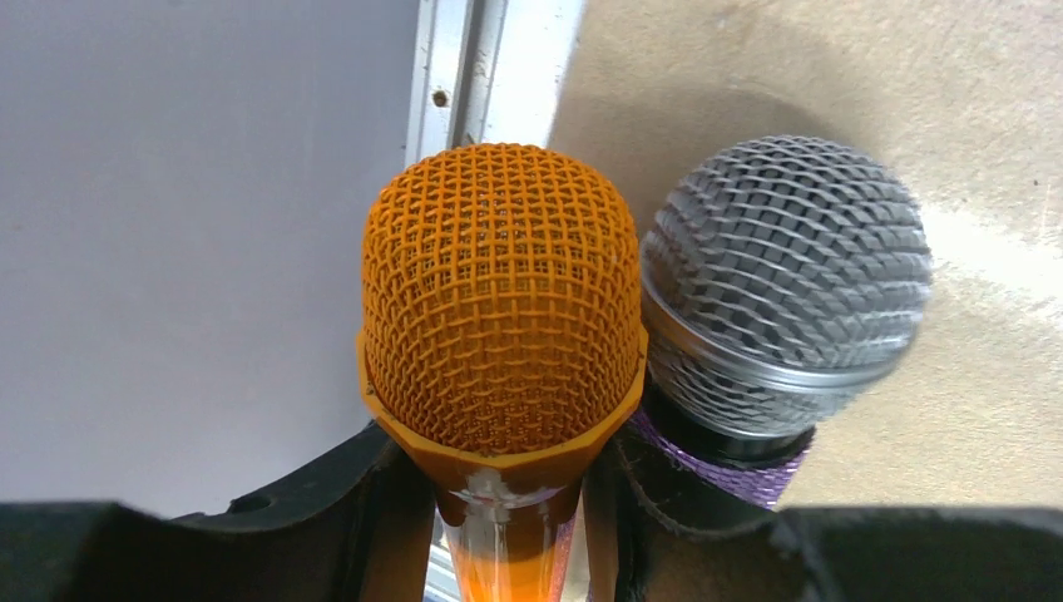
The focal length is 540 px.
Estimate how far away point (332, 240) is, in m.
0.171
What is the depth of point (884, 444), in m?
0.147
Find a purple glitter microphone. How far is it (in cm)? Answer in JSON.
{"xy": [787, 253], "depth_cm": 8.4}
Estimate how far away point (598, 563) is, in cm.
9.6
